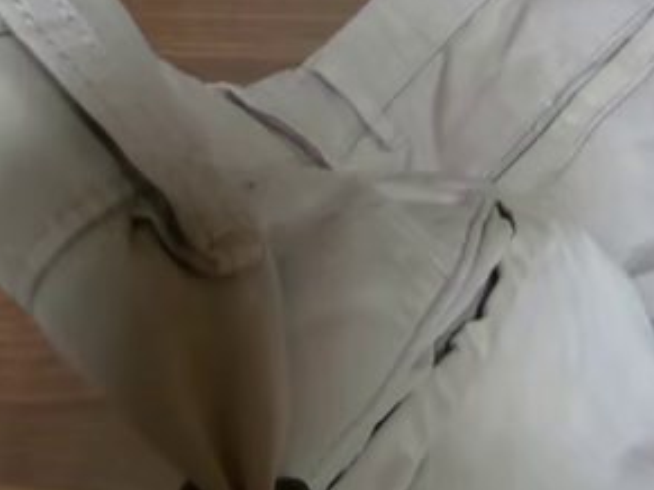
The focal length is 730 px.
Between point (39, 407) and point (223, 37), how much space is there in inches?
7.91

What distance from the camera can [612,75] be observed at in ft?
1.16

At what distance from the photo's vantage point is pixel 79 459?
1.126 feet

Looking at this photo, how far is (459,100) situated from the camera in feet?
1.15

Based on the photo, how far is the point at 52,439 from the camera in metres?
0.34

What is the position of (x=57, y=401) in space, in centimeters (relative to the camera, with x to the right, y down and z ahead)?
(-13.2, 7.6, 34.3)

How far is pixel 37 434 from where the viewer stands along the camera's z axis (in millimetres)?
342

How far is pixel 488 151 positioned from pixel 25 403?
25.2 cm

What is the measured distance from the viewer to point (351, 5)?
351 millimetres

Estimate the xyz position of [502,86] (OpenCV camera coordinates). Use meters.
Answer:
(0.081, -0.074, 0.352)

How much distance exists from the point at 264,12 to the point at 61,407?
0.21 m

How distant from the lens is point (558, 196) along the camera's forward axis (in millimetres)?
344

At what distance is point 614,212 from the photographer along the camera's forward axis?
0.34 m

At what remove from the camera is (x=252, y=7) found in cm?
34.9

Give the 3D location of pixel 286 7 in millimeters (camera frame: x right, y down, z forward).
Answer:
(-20, -113, 350)
